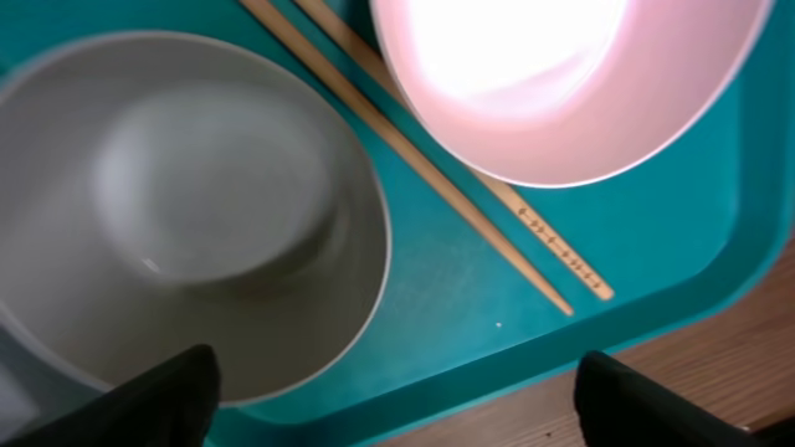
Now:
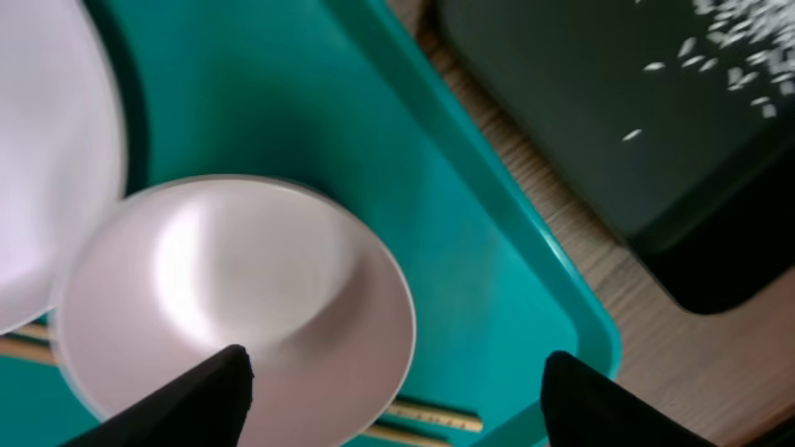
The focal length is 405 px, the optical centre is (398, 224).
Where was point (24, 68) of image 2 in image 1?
out of view
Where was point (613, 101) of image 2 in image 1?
out of view
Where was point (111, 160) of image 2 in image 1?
out of view
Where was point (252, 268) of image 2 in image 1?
out of view
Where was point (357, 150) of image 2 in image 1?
out of view
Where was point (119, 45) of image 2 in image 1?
out of view
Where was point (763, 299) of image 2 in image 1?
out of view
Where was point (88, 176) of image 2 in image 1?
out of view
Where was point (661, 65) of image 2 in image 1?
out of view
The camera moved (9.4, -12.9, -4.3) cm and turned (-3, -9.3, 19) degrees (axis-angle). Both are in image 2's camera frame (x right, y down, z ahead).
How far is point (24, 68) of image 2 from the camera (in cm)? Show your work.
Same point in image 1: out of view, so can't triangulate
Estimated depth ≈ 14.0 cm
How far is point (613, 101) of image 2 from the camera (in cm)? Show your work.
Same point in image 1: out of view, so can't triangulate
Estimated depth ≈ 17.3 cm
